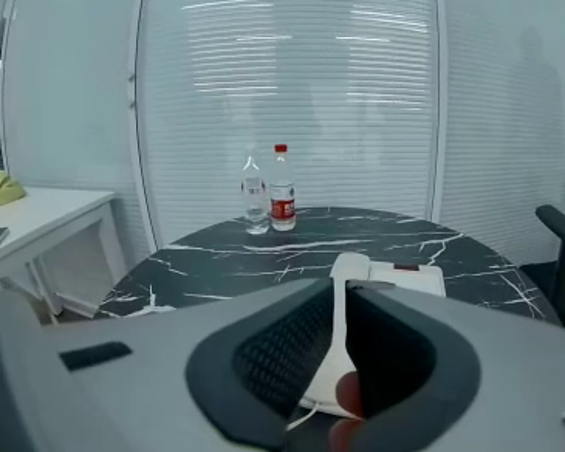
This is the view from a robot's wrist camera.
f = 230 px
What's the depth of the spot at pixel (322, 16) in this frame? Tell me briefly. Roughly 53.6 centimeters from the viewpoint.
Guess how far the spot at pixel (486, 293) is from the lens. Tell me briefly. Somewhere near 31.4 centimeters.
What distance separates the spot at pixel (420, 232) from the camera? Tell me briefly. Depth: 54.6 centimeters.
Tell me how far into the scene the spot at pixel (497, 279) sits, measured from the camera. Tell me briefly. About 33.3 centimeters.
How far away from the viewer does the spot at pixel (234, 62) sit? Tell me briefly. About 64.6 centimeters.
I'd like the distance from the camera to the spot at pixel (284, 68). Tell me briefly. The spot at pixel (284, 68) sits about 63.2 centimeters away.
